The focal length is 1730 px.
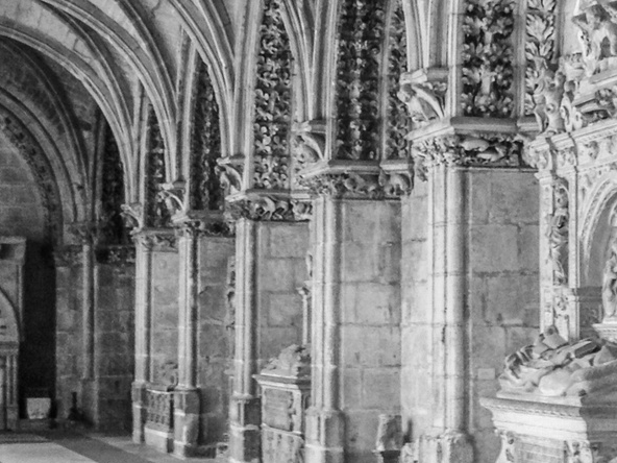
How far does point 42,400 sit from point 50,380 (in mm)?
775

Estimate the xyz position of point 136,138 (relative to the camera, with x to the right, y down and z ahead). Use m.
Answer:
(-2.47, -1.33, 24.75)

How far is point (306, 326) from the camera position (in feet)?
58.5

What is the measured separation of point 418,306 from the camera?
1411cm

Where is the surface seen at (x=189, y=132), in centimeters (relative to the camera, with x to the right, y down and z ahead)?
(-148, -122, 2140)

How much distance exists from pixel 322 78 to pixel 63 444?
32.7 ft

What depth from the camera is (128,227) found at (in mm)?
26610

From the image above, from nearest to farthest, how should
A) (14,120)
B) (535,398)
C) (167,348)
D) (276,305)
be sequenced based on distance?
1. (535,398)
2. (276,305)
3. (167,348)
4. (14,120)

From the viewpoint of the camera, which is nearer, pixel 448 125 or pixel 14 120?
pixel 448 125

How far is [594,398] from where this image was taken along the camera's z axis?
10150 millimetres

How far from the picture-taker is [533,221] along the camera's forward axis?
12.6 m

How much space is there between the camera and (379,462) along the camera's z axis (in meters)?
14.8

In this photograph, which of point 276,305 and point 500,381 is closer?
point 500,381

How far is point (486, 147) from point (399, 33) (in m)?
3.11

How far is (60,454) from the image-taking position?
21729 mm

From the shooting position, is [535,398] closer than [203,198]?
Yes

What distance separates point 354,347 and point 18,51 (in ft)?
48.0

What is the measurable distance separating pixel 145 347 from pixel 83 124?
5837mm

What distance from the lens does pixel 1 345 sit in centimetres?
2893

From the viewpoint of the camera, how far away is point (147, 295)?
24.4 meters

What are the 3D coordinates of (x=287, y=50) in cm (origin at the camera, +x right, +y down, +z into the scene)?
(-22, -189, 1815)

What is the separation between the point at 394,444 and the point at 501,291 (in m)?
2.78

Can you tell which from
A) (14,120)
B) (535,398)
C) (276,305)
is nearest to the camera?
(535,398)
